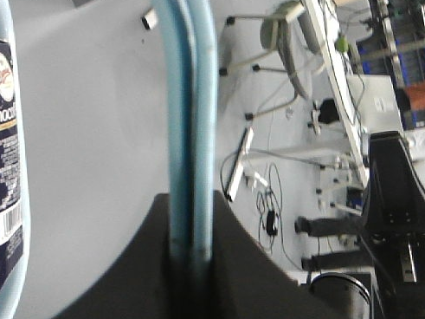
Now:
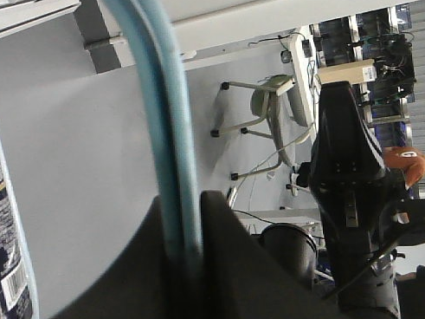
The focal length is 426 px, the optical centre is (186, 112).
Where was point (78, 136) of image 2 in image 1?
[62, 78]
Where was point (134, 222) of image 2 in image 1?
[140, 167]
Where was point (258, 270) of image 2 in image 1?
on the gripper
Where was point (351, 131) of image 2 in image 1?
moved
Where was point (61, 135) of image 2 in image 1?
[41, 77]
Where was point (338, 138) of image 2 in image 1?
moved
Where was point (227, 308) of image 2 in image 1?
on the gripper
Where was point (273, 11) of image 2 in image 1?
out of view
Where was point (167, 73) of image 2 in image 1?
moved
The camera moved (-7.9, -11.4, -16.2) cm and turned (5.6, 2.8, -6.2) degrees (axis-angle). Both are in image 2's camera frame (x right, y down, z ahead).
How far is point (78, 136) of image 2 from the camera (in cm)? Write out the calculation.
In image 1: (62, 78)
Lens distortion: small
With the camera's turn undone = (62, 78) rotated by (-5.6, -2.8, 6.2) degrees = (42, 105)
Disparity in x = 42 - 78 = -36 px
Pixels from centre = 42 - 186 = -144 px
Depth = (focal length × move right - pixels from centre × move ahead) / disparity = (426 × (-7.9) - (-144) × (-16.2)) / (-36) = (-3365.4 - 2332.8) / (-36) = -5698.2 / (-36) = 158.3 cm
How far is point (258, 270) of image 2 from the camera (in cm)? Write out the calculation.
In image 1: it moves with the camera, so can't triangulate
Estimated depth ≈ 7.7 cm
